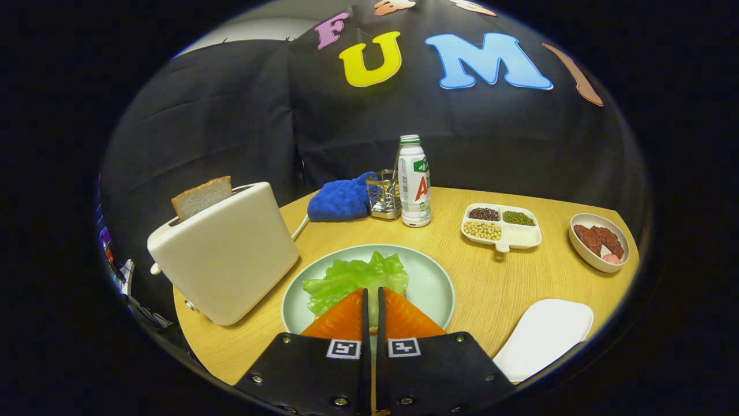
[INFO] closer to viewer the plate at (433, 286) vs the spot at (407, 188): The plate at (433, 286).
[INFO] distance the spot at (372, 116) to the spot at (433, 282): 64.7 cm.
